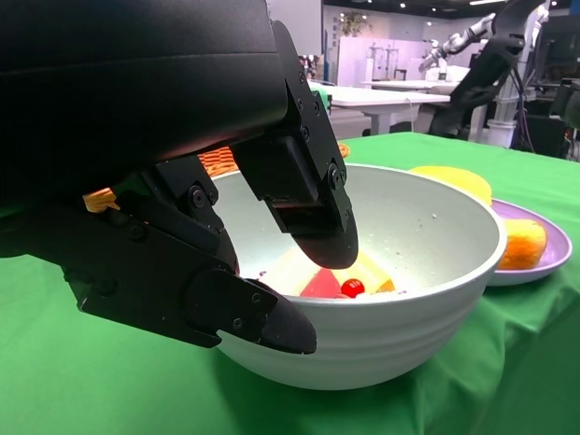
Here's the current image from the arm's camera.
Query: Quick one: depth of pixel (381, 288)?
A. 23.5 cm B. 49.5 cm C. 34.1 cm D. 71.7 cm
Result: A. 23.5 cm
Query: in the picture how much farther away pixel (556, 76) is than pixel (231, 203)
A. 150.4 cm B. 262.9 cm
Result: B. 262.9 cm
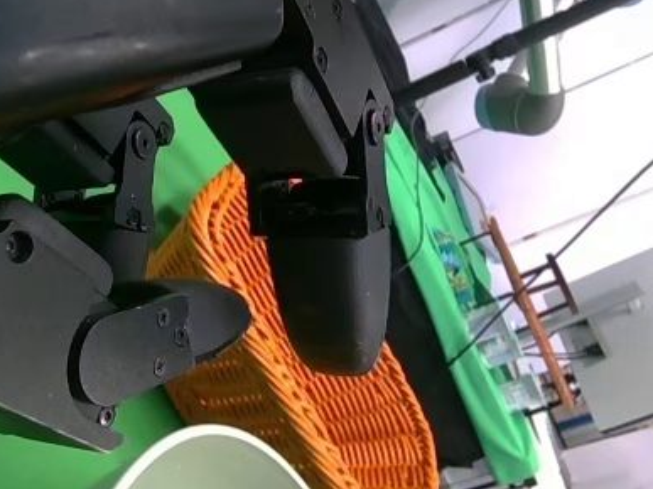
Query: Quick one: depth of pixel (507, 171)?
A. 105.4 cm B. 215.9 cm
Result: B. 215.9 cm
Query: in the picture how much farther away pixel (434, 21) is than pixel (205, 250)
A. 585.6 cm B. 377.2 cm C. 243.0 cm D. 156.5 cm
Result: D. 156.5 cm
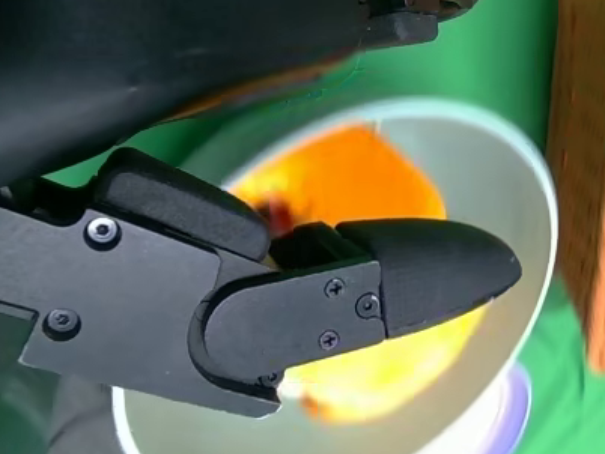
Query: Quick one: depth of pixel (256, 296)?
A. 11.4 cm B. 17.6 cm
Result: A. 11.4 cm
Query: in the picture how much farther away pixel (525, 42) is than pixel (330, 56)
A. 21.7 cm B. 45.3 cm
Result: A. 21.7 cm
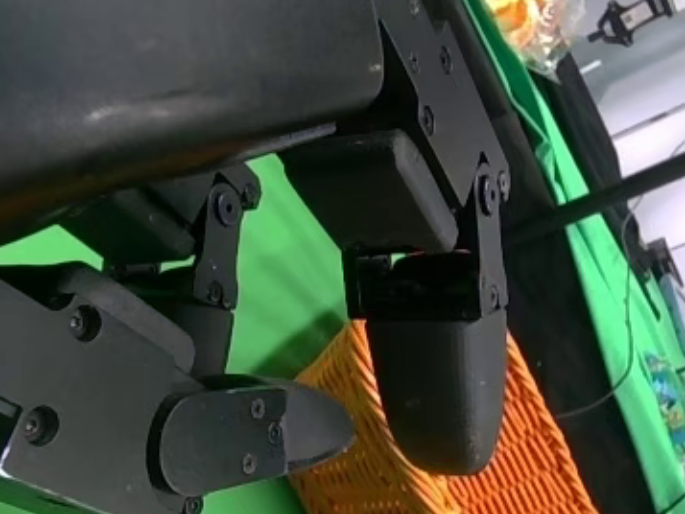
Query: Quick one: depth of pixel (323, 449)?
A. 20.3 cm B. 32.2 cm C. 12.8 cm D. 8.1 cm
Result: C. 12.8 cm
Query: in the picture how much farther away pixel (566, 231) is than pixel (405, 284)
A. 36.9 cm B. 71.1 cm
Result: B. 71.1 cm
